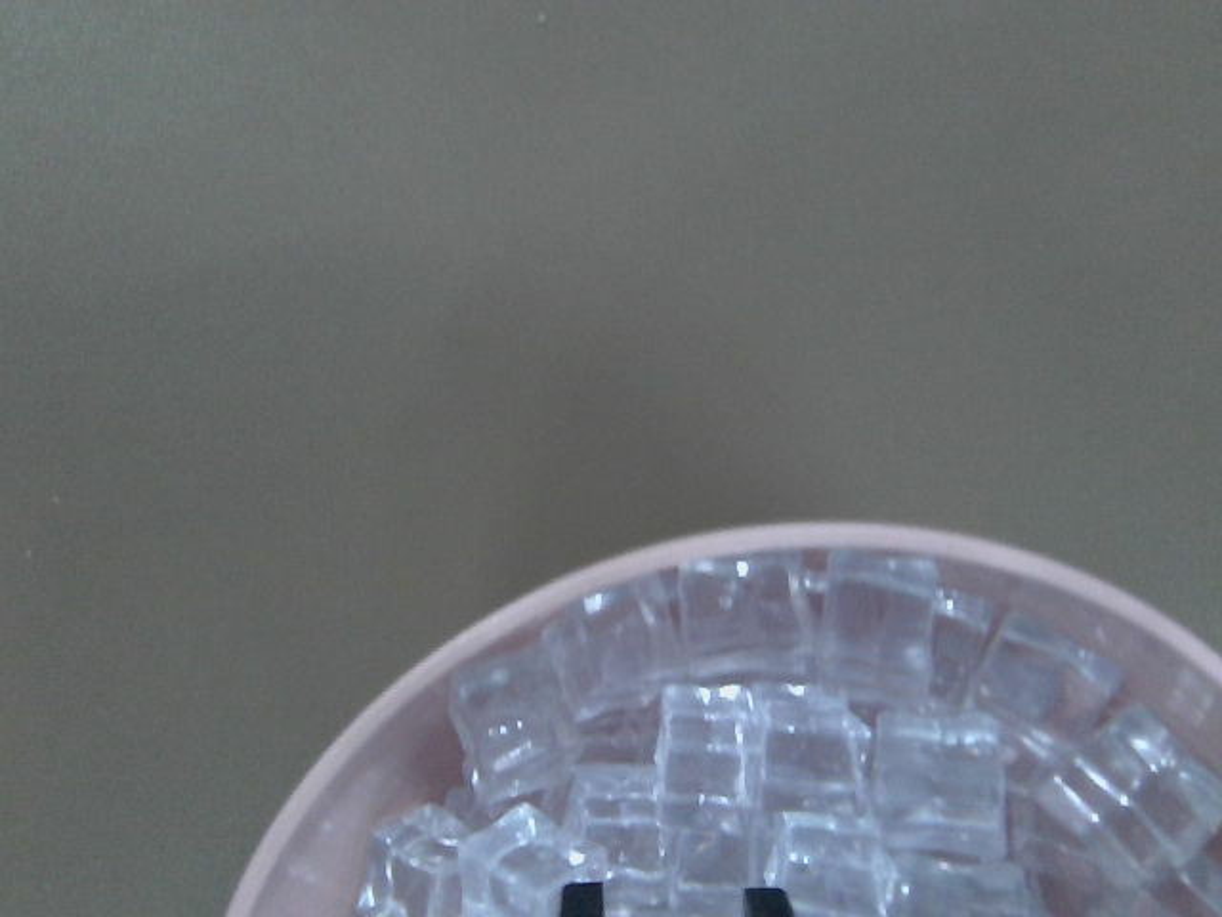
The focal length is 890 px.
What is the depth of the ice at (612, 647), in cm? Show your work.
Physical span ≈ 2.9 cm
Opposite edges: (597, 593), (629, 705)
Span in the image = √((629 − 597)² + (705 − 593)²) = 116 px
Depth = focal length × physical span / span in the image = 890 × 2.9 / 116 = 22.2 cm
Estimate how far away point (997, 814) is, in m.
0.192
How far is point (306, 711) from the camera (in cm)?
23.2
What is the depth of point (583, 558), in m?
0.229
